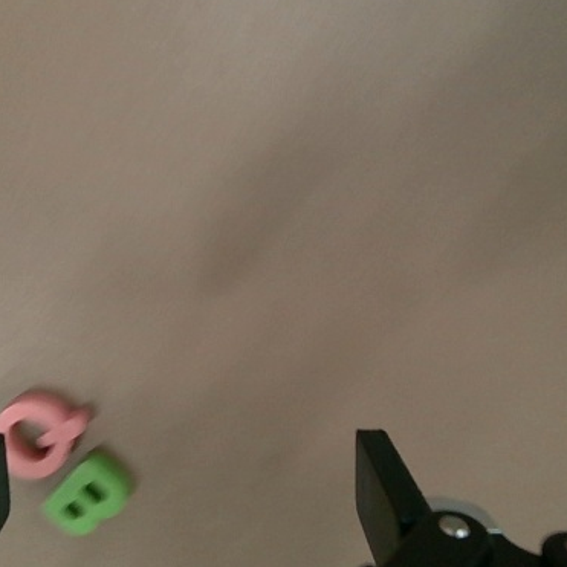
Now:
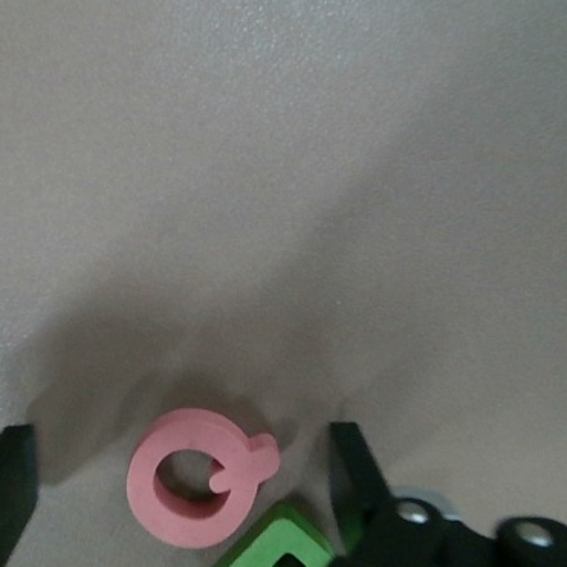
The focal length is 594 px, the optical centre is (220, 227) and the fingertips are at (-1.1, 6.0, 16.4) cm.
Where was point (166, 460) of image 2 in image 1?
[17, 425]
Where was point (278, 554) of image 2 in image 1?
[86, 482]
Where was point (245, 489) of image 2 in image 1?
[63, 443]
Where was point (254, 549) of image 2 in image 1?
[72, 479]
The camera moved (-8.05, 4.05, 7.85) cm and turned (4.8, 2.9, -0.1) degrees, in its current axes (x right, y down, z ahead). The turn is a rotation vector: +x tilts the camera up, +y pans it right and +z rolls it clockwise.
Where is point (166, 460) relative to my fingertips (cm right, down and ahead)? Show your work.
Match in image 1: (17, 425)
Lens distortion: small
Without the rotation = (17, 425) rotated by (-4.8, -2.9, 0.1) degrees = (-25, 486)
Disparity in x = -25 - 166 = -191 px
Pixels from centre = -25 - 220 = -245 px
Depth = (focal length · move right - pixels from centre · move ahead) / disparity = (594 · (-8.05) - (-245) · 7.85) / (-191) = (-4781.7 - (-1923.25)) / (-191) = -2858.45 / (-191) = 15.0 cm
Right of the camera = (x - centre x) · depth / focal length = (166 - 220) · 15.0 / 594 = -1.4 cm
Down from the camera = (y - centre y) · depth / focal length = (460 - 227) · 15.0 / 594 = 5.9 cm
Offset = (right, down, depth) - fingertips = (-1.4, 5.9, 15.0) - (-1.1, 6.0, 16.4) = (-0.3, -0.1, -1.4) cm
Between the fingers? yes
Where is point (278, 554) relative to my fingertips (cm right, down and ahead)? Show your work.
Match in image 1: (86, 482)
Lens distortion: small
Without the rotation = (86, 482) rotated by (-4.8, -2.9, 0.1) degrees = (47, 547)
Disparity in x = 47 - 278 = -231 px
Pixels from centre = 47 - 220 = -173 px
Depth = (focal length · move right - pixels from centre · move ahead) / disparity = (594 · (-8.05) - (-173) · 7.85) / (-231) = (-4781.7 - (-1358.05)) / (-231) = -3423.65 / (-231) = 14.8 cm
Right of the camera = (x - centre x) · depth / focal length = (278 - 220) · 14.8 / 594 = 1.4 cm
Down from the camera = (y - centre y) · depth / focal length = (554 - 227) · 14.8 / 594 = 8.1 cm
Offset = (right, down, depth) - fingertips = (1.4, 8.1, 14.8) - (-1.1, 6.0, 16.4) = (2.5, 2.1, -1.6) cm
Between the fingers? no
